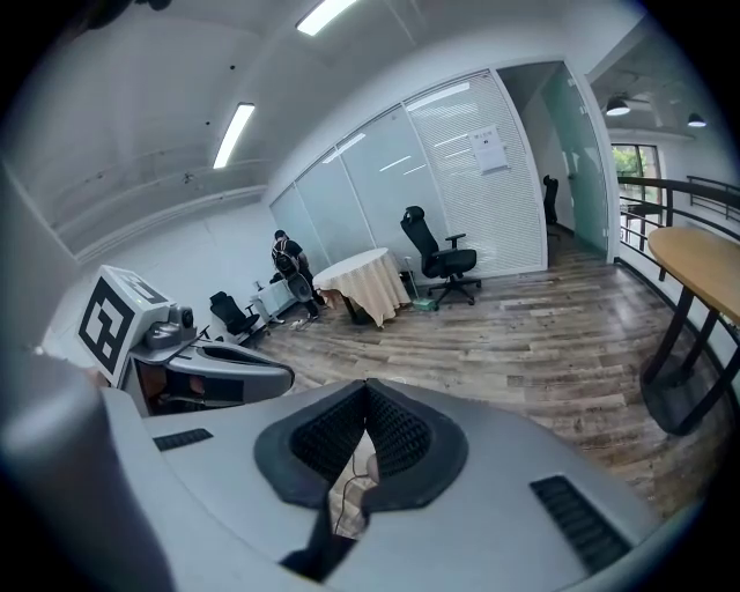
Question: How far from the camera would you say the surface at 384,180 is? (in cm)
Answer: 205.4 cm

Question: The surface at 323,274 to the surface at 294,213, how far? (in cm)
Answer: 194.0 cm

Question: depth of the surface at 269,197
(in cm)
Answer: 327.1 cm

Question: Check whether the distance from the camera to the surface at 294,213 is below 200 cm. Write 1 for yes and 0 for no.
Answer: 0

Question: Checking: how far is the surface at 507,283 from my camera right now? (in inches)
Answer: 66.1 in

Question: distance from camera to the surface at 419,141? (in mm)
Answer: 1612 mm

